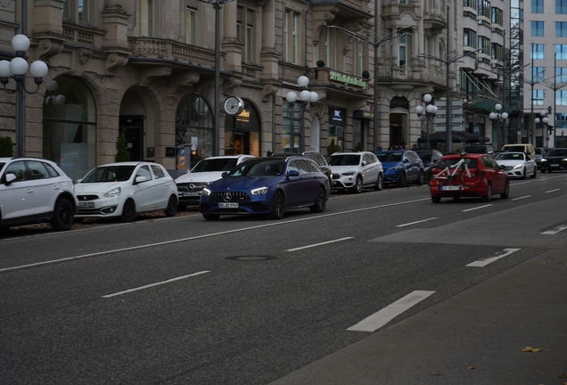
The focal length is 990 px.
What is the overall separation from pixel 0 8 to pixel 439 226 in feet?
53.5

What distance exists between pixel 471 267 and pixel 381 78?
54.9 meters

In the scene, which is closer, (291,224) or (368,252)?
(368,252)

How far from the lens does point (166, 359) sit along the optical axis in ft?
25.3

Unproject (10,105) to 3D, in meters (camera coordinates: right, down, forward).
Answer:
(-8.49, -2.70, 30.77)

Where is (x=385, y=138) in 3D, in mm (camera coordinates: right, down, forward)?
(6963, -3679, 67500)

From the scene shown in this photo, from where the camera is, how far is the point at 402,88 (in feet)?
225

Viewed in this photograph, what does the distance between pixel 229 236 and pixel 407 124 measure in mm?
52477

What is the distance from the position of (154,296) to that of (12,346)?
2839 millimetres

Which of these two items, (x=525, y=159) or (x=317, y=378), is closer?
(x=317, y=378)

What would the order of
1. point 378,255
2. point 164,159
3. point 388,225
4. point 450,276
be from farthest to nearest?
point 164,159 → point 388,225 → point 378,255 → point 450,276

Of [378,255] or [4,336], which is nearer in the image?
[4,336]

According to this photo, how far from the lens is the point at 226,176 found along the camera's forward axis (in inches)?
967

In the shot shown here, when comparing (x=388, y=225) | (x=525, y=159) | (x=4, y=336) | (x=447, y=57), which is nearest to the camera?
(x=4, y=336)

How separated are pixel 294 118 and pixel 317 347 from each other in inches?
1710

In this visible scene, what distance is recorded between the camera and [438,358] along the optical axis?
7.72 m

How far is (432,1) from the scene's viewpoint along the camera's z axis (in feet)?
238

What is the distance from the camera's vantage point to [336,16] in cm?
5631

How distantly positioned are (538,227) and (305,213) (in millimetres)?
7092

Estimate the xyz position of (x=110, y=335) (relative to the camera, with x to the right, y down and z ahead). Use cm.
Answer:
(-151, 125, 866)

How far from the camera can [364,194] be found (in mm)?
38000

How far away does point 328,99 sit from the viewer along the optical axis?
5506 centimetres

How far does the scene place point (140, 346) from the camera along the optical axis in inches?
323
